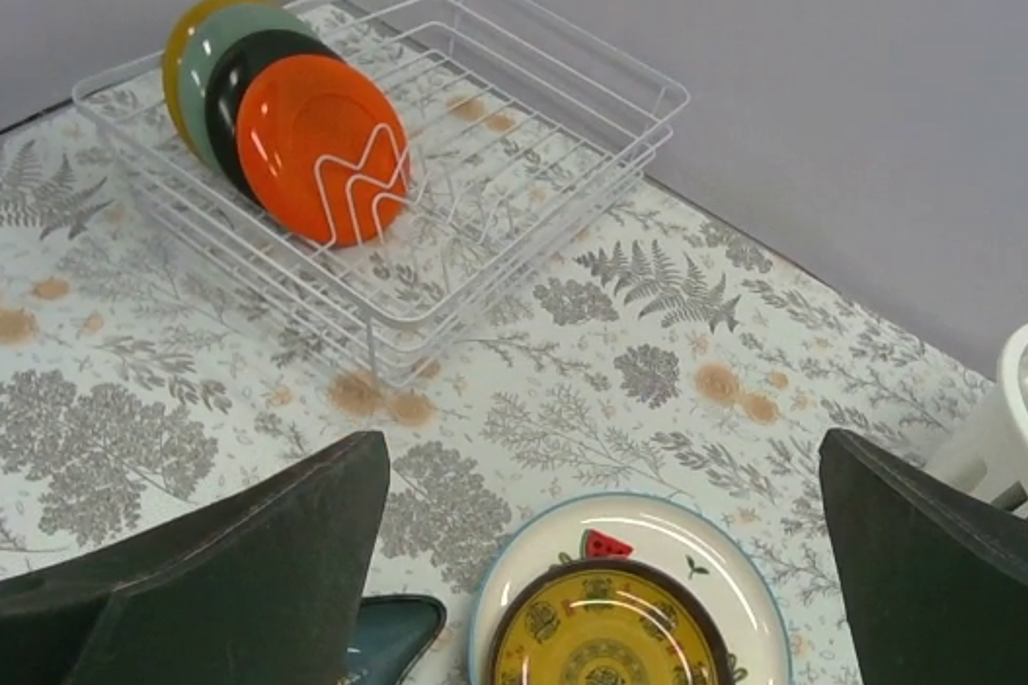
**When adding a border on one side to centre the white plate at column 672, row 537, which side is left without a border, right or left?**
left

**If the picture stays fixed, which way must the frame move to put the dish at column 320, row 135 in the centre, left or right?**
left

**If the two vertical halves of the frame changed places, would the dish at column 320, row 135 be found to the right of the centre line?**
yes

